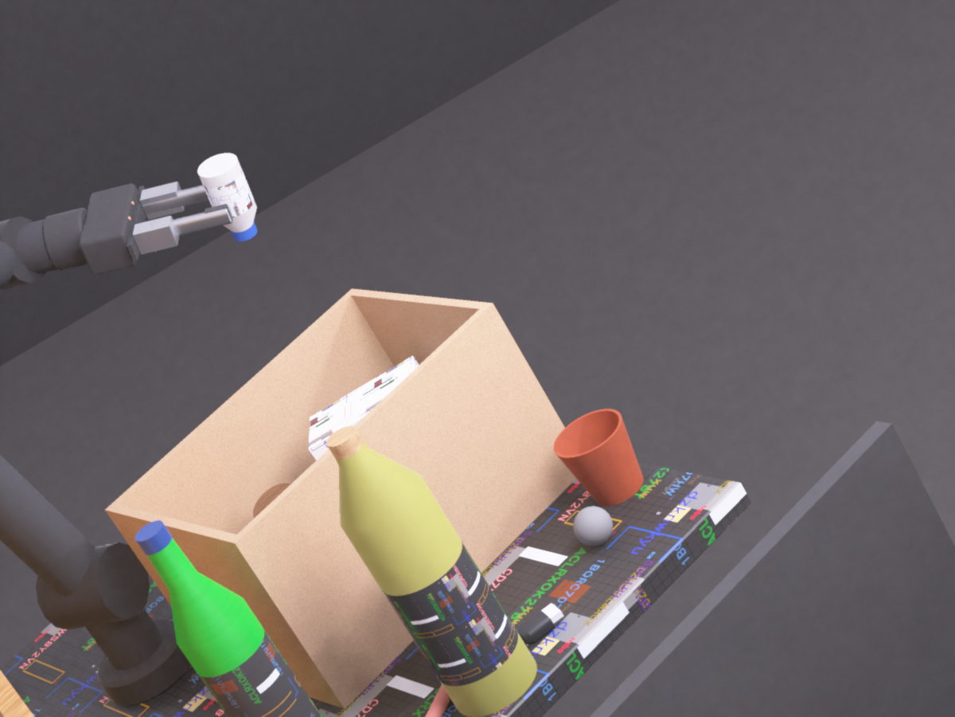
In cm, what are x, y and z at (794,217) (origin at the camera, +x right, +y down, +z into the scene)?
(53.9, -24.0, 448.0)

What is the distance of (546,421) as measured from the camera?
9.061 ft

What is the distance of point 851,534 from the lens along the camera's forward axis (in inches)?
92.85

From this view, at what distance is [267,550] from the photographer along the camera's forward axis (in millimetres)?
2568

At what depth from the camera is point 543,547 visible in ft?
8.88

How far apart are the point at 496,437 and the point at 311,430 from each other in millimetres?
197

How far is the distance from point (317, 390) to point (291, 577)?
34.9cm

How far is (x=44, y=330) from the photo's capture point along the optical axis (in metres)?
5.73

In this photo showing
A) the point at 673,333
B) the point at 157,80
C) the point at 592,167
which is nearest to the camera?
the point at 673,333

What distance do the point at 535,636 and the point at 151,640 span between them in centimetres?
50.3

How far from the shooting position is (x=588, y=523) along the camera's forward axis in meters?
2.63

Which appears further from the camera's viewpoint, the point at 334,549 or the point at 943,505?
the point at 943,505

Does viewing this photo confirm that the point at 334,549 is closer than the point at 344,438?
No

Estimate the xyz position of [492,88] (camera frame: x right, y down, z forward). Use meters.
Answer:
(0.032, -0.582, 5.674)

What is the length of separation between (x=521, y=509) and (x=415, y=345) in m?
0.24

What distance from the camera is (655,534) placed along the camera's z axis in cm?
262.2

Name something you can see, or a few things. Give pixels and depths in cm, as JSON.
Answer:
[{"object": "plug", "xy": [539, 624], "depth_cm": 256.0}, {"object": "bottle", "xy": [224, 638], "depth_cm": 247.9}]

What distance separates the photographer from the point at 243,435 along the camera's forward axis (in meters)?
2.83
